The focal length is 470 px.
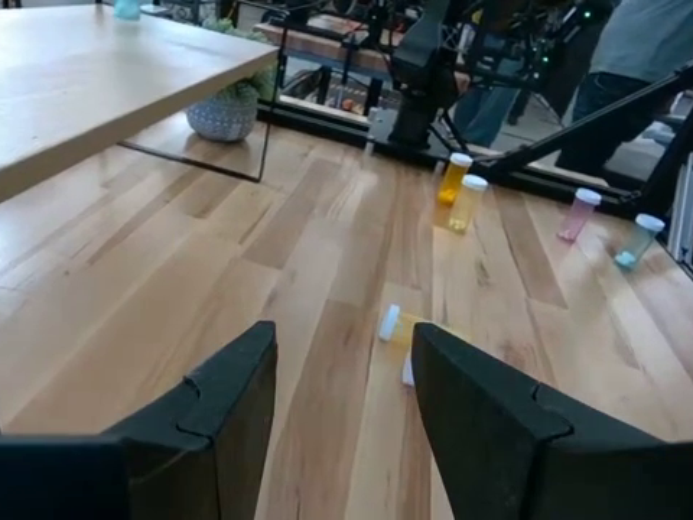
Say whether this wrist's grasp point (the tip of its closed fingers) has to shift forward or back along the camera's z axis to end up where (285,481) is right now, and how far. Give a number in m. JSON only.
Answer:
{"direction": "forward", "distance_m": 0.132}

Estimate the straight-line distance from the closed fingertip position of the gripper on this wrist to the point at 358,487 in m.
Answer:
0.174

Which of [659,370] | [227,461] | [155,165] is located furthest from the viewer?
[155,165]

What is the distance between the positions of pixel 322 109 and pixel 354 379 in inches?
24.03

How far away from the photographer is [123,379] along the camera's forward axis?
26.9cm

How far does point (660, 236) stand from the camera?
0.688 metres

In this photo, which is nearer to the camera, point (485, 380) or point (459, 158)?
point (485, 380)

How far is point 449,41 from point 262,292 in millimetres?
475

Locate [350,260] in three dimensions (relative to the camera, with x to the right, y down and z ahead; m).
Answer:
(0.002, 0.001, 0.439)

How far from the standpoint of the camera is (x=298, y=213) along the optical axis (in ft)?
1.630

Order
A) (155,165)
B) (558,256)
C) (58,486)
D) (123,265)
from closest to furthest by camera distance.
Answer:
(58,486), (123,265), (155,165), (558,256)

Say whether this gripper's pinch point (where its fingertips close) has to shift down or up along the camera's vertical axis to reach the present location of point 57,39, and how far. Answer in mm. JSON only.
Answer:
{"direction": "up", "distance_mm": 171}

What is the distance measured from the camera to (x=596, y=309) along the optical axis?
0.471m

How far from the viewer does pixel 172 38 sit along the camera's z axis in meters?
0.392

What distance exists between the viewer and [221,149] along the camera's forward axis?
0.594 m

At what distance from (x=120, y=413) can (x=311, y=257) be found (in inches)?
8.65

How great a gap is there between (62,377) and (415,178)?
0.514 m

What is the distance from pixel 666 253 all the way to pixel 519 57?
323 mm

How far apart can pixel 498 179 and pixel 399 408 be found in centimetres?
50.4

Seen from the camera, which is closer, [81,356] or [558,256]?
[81,356]

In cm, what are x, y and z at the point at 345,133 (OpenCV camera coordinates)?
(-0.3, -19.4, 72.1)

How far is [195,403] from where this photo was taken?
65mm

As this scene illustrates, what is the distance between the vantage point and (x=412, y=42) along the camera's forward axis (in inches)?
25.56

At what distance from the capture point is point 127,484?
1.31 inches

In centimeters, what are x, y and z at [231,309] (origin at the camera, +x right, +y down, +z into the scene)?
(-8.6, 3.7, 34.3)

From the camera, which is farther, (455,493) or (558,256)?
(558,256)

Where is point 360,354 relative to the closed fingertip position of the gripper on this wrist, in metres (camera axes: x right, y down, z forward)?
(0.008, 0.048, 0.228)
